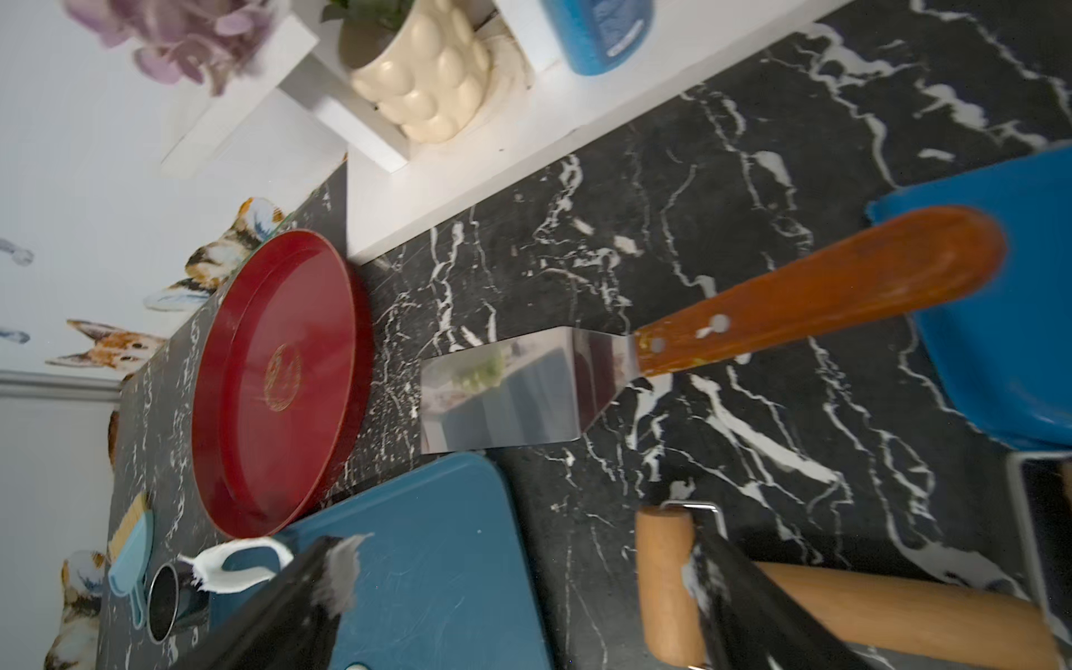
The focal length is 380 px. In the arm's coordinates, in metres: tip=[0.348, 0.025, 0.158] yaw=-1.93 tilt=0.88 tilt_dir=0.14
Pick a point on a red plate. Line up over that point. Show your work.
Red plate: pixel (285, 375)
Going straight down, the gripper lands at: (647, 498)
Offset right in the image ≈ -0.391 m
Offset up in the image ≈ 0.101 m
Image right, in the arm's axes = (cos(yaw), sin(yaw)) = (cos(-1.93), sin(-1.93)) = (-0.352, -0.936)
Image up, in the arm's axes = (-sin(yaw), cos(yaw)) = (0.936, -0.352)
Move = offset right · image right + offset up · image up = -0.391 · (-0.352, -0.936) + 0.101 · (0.936, -0.352) = (0.232, 0.330) m
Goal = tip + move = (0.348, 0.025) + (0.232, 0.330) = (0.580, 0.355) m
Distance to move = √(0.232² + 0.330²) = 0.403 m
Already lined up (within 0.02 m)? 0.403 ≥ 0.02, so no
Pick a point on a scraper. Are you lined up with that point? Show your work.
Scraper: pixel (884, 263)
Going straight down, the gripper lands at: (647, 498)
Offset right in the image ≈ 0.093 m
Offset up in the image ≈ 0.072 m
Image right, in the arm's axes = (cos(yaw), sin(yaw)) = (cos(-1.93), sin(-1.93)) = (-0.352, -0.936)
Image up, in the arm's axes = (-sin(yaw), cos(yaw)) = (0.936, -0.352)
Move = offset right · image right + offset up · image up = 0.093 · (-0.352, -0.936) + 0.072 · (0.936, -0.352) = (0.035, -0.112) m
Goal = tip + move = (0.348, 0.025) + (0.035, -0.112) = (0.383, -0.087) m
Distance to move = √(0.035² + (-0.112)²) = 0.117 m
Lined up (within 0.02 m)? 0.117 ≥ 0.02, so no
